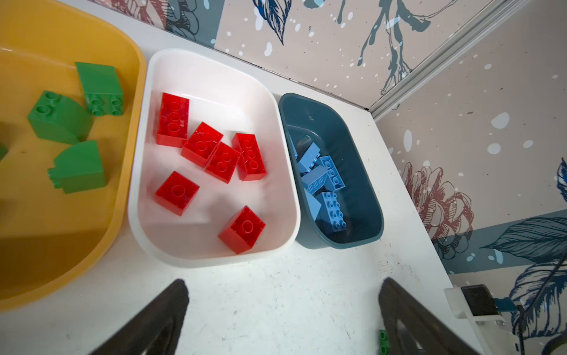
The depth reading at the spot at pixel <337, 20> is 44.2 cm.
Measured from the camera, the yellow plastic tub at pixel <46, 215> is 16.7 cm away.
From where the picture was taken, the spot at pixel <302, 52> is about 48.4 cm away.
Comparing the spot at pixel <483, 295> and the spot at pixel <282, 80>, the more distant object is the spot at pixel <282, 80>.
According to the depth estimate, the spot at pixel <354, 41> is 49.4 cm from the camera.
